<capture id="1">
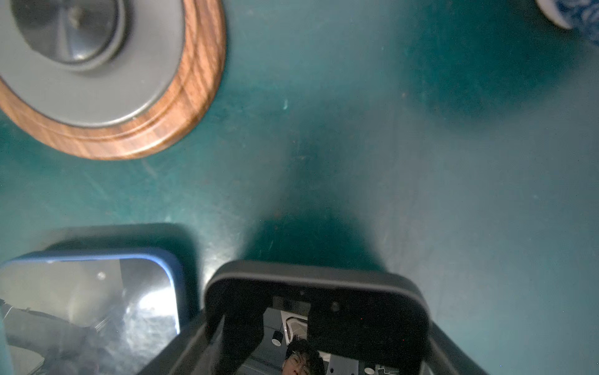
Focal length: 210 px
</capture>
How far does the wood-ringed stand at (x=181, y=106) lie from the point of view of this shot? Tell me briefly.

Its depth is about 0.084 m.

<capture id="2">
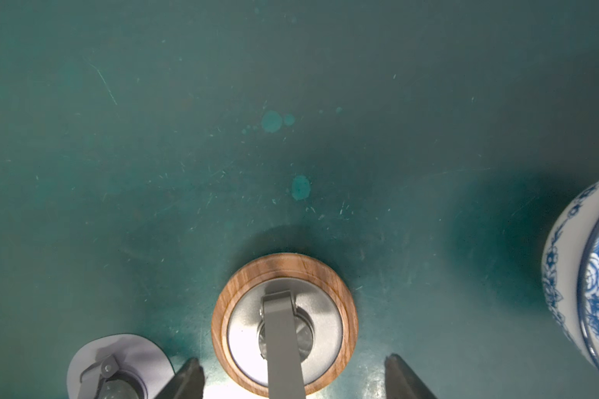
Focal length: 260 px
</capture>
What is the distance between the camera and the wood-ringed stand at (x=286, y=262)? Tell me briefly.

Its depth is about 0.158 m.

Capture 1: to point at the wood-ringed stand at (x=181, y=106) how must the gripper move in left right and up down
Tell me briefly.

I'd say 0.049 m to the left and 0.075 m up.

